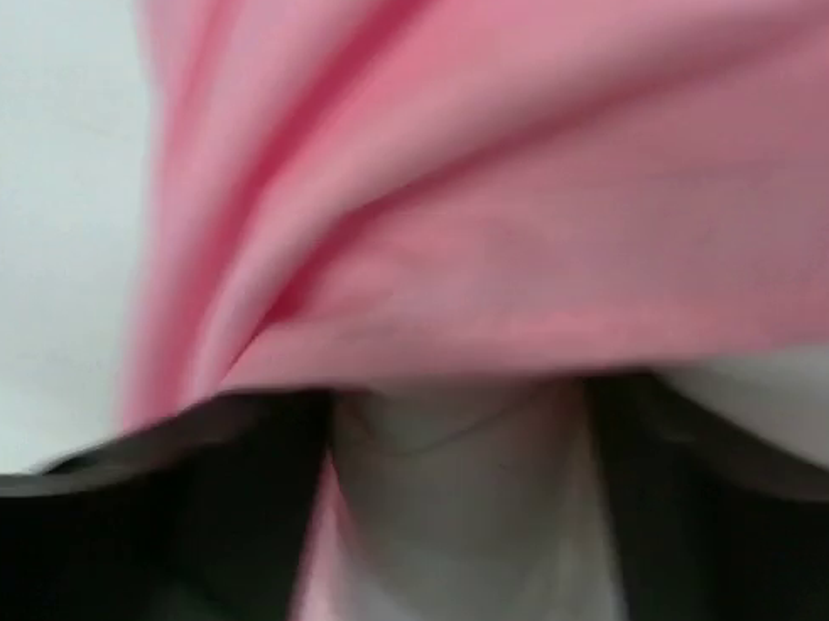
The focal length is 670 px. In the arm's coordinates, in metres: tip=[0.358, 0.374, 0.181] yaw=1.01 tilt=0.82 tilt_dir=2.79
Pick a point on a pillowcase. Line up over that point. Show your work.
Pillowcase: pixel (576, 117)
Where the gripper would land: (463, 348)
Offset right in the picture ≈ 0.027 m
Offset up in the picture ≈ 0.048 m
Picture right, in the arm's axes = (cos(yaw), sin(yaw)) = (cos(1.01), sin(1.01)) = (0.532, 0.847)
Picture up, in the arm's axes = (-sin(yaw), cos(yaw)) = (-0.847, 0.532)
Move = offset right * picture right + offset up * picture up = 0.027 * (0.532, 0.847) + 0.048 * (-0.847, 0.532) = (-0.026, 0.048) m
Target = tip + move = (0.358, 0.374) + (-0.026, 0.048) = (0.332, 0.422) m
Length of the move = sqrt((-0.026)^2 + 0.048^2) = 0.055 m
Lined up before the move (within 0.02 m)? 0.055 >= 0.02, so no
